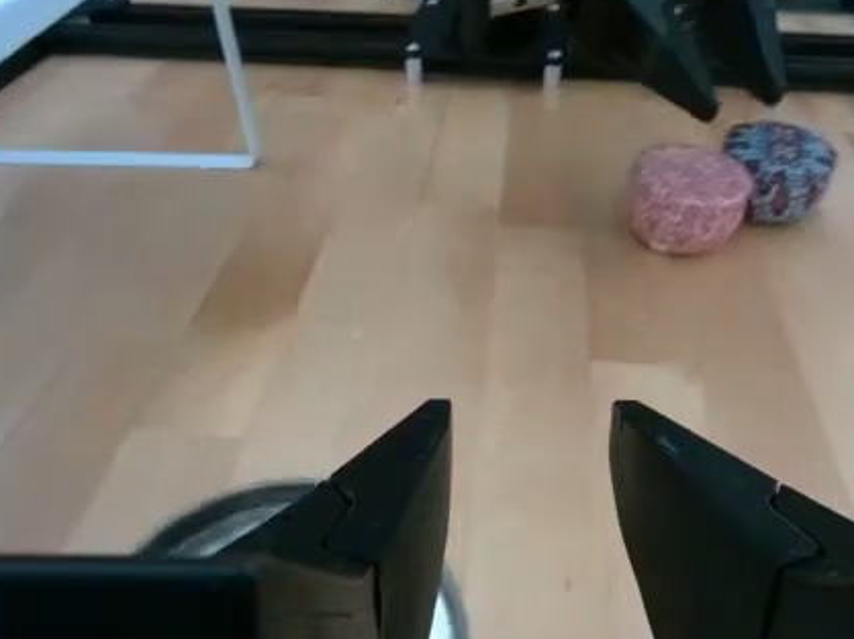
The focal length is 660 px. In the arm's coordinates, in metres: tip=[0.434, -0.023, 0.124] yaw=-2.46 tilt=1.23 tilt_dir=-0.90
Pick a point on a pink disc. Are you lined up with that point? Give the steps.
Pink disc: at (689, 197)
Going straight down, the gripper lands: below the picture
Error right in the picture ≈ 0.104 m
Error up in the picture ≈ 0.223 m
Picture right, in the arm's axes = (cos(yaw), sin(yaw)) = (cos(-2.46), sin(-2.46)) = (-0.777, -0.630)
Picture up, in the arm's axes = (-sin(yaw), cos(yaw)) = (0.630, -0.777)
Move = error right × picture right + error up × picture up = 0.104 × (-0.777, -0.630) + 0.223 × (0.630, -0.777) = (0.060, -0.239) m
Goal = tip + move = (0.434, -0.023) + (0.060, -0.239) = (0.494, -0.262) m
Length of the move = √(0.060² + (-0.239)²) = 0.246 m
Lined up (within 0.02 m)? 0.246 ≥ 0.02, so no
